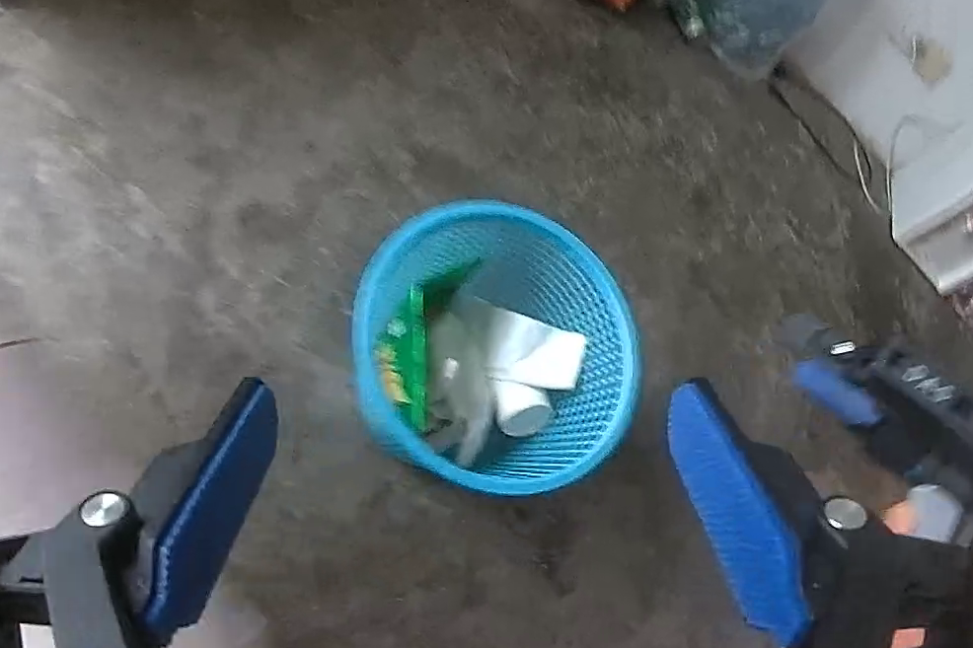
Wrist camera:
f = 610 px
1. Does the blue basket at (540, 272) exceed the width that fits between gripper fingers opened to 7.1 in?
Yes
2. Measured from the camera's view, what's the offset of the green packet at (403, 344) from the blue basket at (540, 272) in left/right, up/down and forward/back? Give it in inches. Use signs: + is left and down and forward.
4.8, 2.4, -1.5
